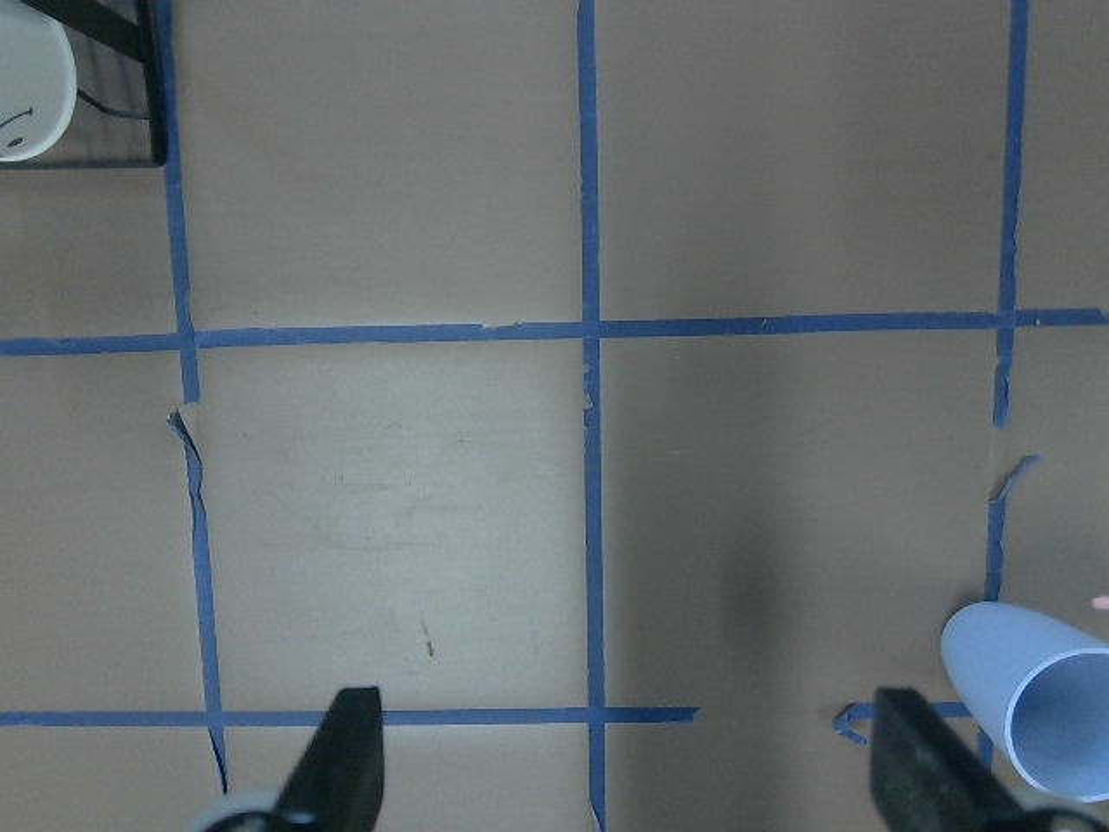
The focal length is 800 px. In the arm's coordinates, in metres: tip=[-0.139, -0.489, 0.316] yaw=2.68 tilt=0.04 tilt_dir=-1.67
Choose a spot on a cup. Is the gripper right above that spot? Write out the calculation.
Cup: pixel (1030, 675)
Spot straight below the gripper: (592, 475)
Error right in the image ≈ 0.206 m
Error up in the image ≈ -0.086 m
Image right, in the arm's axes = (cos(yaw), sin(yaw)) = (cos(2.68), sin(2.68)) = (-0.895, 0.445)
Image up, in the arm's axes = (-sin(yaw), cos(yaw)) = (-0.445, -0.895)
Move = error right × image right + error up × image up = 0.206 × (-0.895, 0.445) + (-0.086) × (-0.445, -0.895) = (-0.146, 0.169) m
New position = tip + move = (-0.139, -0.489) + (-0.146, 0.169) = (-0.285, -0.320) m
Length of the move = √((-0.146)² + 0.169²) = 0.223 m
Lined up (within 0.02 m)? 0.223 ≥ 0.02, so no
